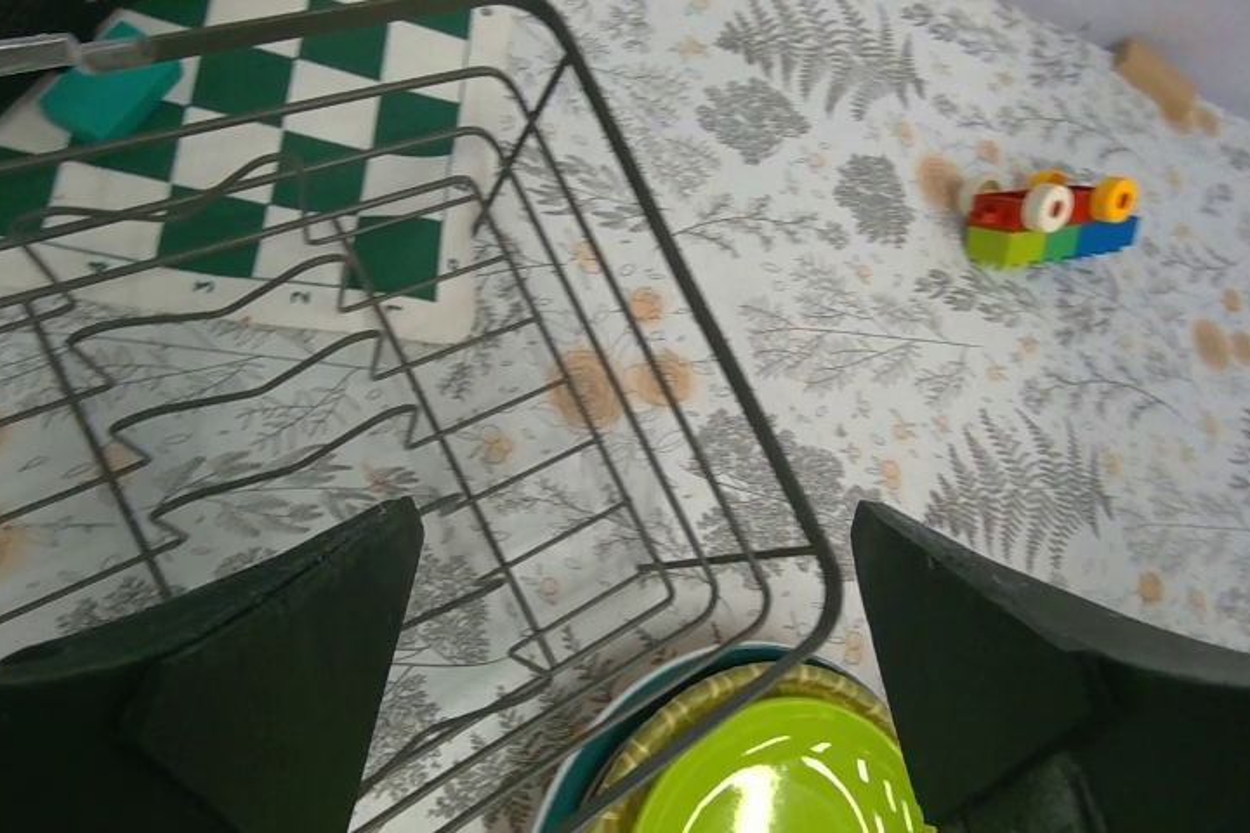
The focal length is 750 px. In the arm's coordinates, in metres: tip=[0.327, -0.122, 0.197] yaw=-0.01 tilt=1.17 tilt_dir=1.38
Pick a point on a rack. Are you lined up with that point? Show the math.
Rack: pixel (827, 559)
Spot straight below the gripper: (468, 574)
Offset right in the image ≈ 0.100 m
Offset up in the image ≈ 0.001 m
Image right, in the arm's axes = (cos(yaw), sin(yaw)) = (cos(-0.01), sin(-0.01)) = (1.000, -0.010)
Image up, in the arm's axes = (-sin(yaw), cos(yaw)) = (0.010, 1.000)
Move = offset right · image right + offset up · image up = 0.100 · (1.000, -0.010) + 0.001 · (0.010, 1.000) = (0.100, 0.000) m
Target = tip + move = (0.327, -0.122) + (0.100, 0.000) = (0.427, -0.122) m
Length of the move = √(0.100² + 0.000²) = 0.100 m
Lined up (within 0.02 m)? 0.100 ≥ 0.02, so no
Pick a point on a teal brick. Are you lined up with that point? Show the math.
Teal brick: pixel (108, 96)
Spot straight below the gripper: (468, 574)
Offset right in the image ≈ -0.155 m
Offset up in the image ≈ 0.181 m
Image right, in the arm's axes = (cos(yaw), sin(yaw)) = (cos(-0.01), sin(-0.01)) = (1.000, -0.010)
Image up, in the arm's axes = (-sin(yaw), cos(yaw)) = (0.010, 1.000)
Move = offset right · image right + offset up · image up = -0.155 · (1.000, -0.010) + 0.181 · (0.010, 1.000) = (-0.153, 0.183) m
Target = tip + move = (0.327, -0.122) + (-0.153, 0.183) = (0.174, 0.061) m
Length of the move = √((-0.153)² + 0.183²) = 0.239 m
Lined up (within 0.02 m)? 0.239 ≥ 0.02, so no
